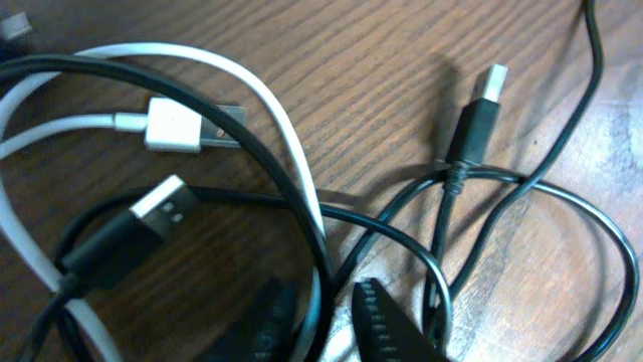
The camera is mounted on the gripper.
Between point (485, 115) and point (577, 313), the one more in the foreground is point (485, 115).
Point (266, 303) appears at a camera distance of 7.6 cm.
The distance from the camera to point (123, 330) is 8.8 cm.
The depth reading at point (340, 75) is 11.1 cm.
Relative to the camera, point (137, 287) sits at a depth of 8.9 cm.
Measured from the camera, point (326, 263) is 9.5 cm away.
